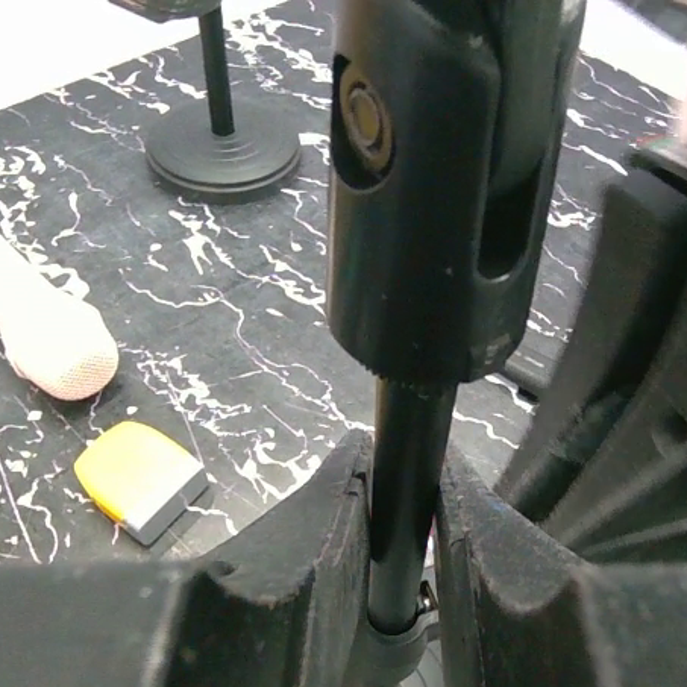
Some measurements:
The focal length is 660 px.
Suppose the planner mirrors the frame horizontally. Which side, left or right, holds the yellow-and-grey block at x=141, y=476?
1: right
2: left
1
With image rows numbered from the top starting at zero, is the row number of the cream microphone smaller than that of the yellow-and-grey block at x=141, y=476?
1: no
2: yes
2
